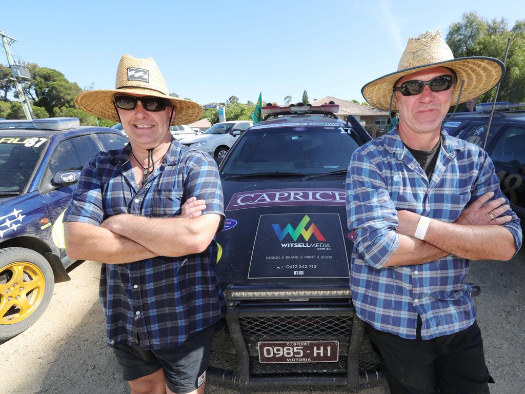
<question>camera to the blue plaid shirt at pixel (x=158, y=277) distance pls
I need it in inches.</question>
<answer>44.1 in</answer>
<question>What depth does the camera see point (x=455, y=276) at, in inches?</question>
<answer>43.0 in</answer>
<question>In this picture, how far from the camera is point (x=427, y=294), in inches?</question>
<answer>42.0 in</answer>
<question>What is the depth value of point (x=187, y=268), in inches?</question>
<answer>45.1 in</answer>
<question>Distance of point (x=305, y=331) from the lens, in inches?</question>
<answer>49.8 in</answer>
